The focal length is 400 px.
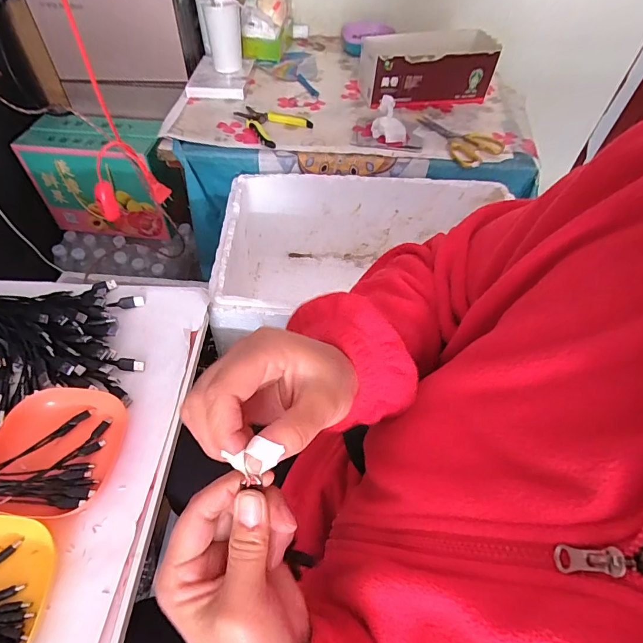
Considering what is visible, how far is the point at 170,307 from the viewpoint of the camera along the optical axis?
55.8 centimetres

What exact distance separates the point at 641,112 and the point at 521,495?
1823mm

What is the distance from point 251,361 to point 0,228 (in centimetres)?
92.9

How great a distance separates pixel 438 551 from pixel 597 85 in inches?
72.25

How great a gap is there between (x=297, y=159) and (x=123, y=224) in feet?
1.82

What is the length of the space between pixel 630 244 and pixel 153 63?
3.358ft

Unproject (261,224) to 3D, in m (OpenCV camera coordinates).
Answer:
(-0.131, -0.200, 0.858)

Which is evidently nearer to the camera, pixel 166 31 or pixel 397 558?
pixel 397 558

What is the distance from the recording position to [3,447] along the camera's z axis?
0.39 m

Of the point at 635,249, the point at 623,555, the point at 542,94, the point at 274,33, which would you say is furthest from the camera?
the point at 542,94

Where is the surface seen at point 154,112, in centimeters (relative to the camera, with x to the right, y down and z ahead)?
(-41.7, -51.0, 100.5)

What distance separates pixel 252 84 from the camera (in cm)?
95.2

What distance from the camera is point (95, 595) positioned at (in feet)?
1.08

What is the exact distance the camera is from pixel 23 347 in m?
0.47

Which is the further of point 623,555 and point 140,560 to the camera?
point 140,560

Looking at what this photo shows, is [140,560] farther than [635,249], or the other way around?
[140,560]

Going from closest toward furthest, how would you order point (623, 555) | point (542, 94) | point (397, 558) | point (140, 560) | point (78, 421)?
point (623, 555) < point (397, 558) < point (140, 560) < point (78, 421) < point (542, 94)

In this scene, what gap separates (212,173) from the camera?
808 mm

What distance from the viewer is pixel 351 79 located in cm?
99.8

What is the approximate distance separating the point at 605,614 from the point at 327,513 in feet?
0.96

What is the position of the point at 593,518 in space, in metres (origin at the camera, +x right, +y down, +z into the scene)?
(0.112, 0.083, 0.168)

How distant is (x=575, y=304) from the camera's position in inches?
8.41

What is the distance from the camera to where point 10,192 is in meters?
0.90
